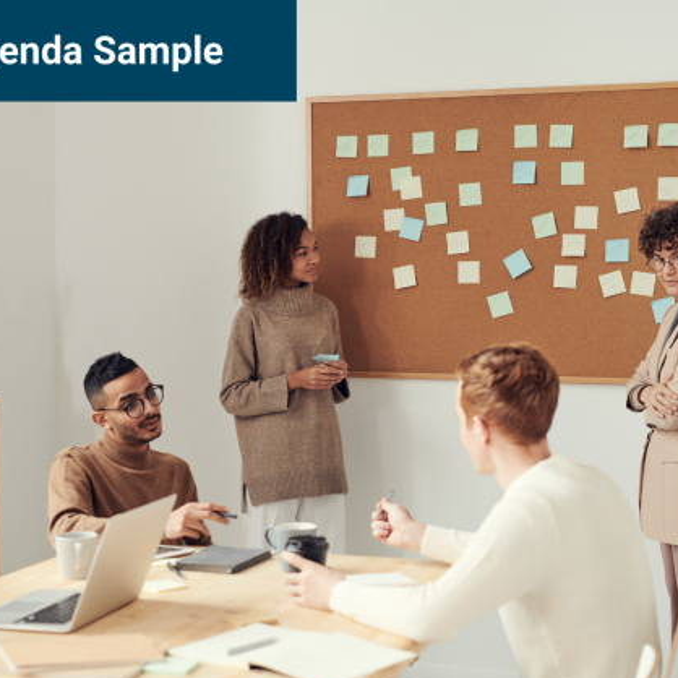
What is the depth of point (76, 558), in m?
1.956
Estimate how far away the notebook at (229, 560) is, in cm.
208.0
